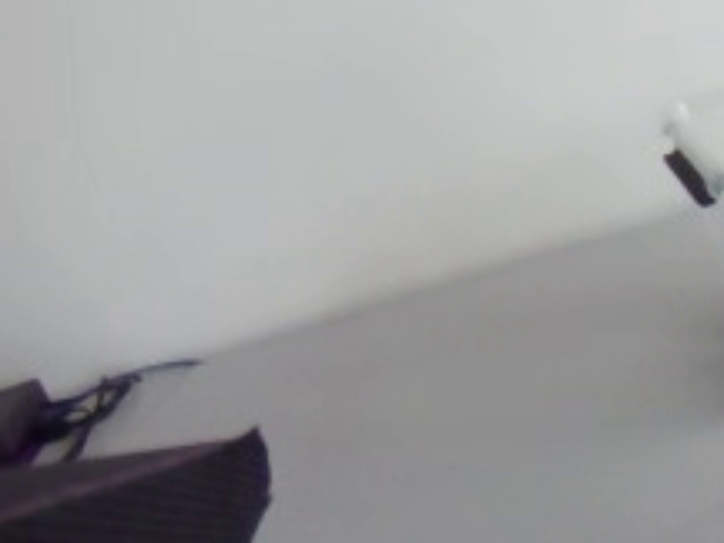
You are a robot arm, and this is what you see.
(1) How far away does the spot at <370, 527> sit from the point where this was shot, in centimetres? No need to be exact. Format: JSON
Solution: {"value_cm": 49}
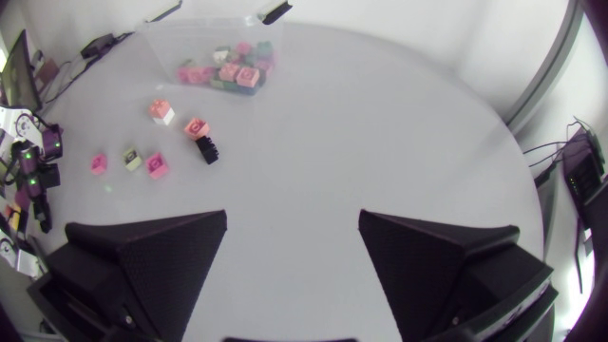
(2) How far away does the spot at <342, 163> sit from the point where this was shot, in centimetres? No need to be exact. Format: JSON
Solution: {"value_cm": 33}
